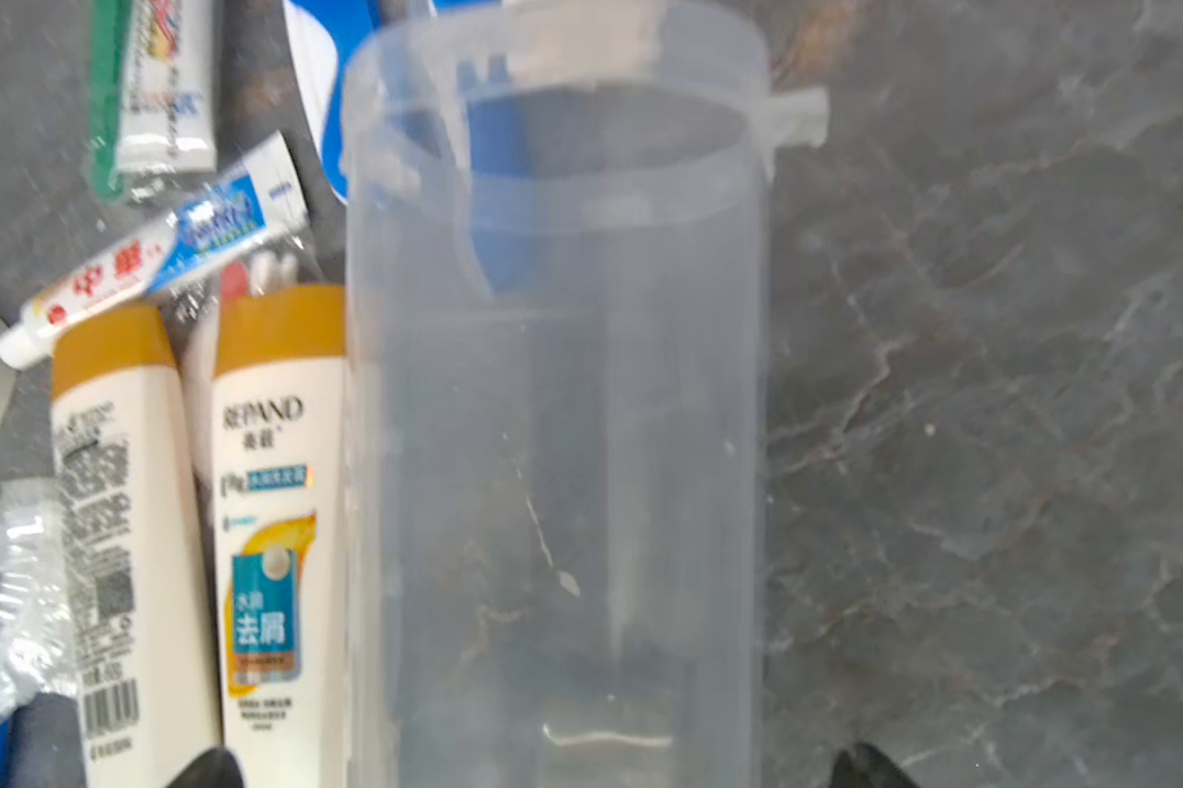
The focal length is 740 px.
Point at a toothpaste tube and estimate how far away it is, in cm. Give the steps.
Location: (243, 214)
Edges: (14, 367), (296, 176)
Span in pixels = √((296 − 14)² + (367 − 176)²) = 341 px
Physical span ≈ 10.6 cm
Distance = focal length × physical span ÷ span in pixels = 740 × 10.6 ÷ 341 = 23.0 cm
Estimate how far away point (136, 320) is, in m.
0.21
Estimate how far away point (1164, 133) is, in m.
0.15
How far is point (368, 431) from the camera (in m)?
0.18
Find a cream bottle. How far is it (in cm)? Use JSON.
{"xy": [279, 333], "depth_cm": 18.3}
